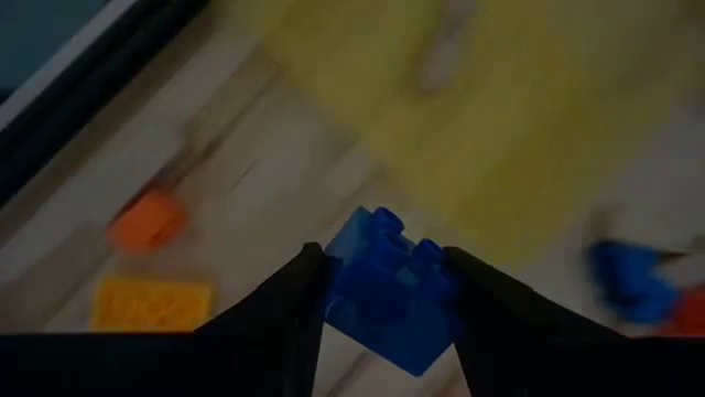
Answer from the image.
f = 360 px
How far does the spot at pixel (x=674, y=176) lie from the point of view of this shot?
About 0.29 meters.

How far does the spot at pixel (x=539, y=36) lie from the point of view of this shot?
About 0.27 meters.

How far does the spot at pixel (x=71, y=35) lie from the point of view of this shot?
About 0.22 meters.

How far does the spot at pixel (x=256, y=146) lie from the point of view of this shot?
About 0.24 meters.

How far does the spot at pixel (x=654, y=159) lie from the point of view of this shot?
About 0.29 meters.

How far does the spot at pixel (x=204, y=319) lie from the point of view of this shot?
About 0.22 meters.

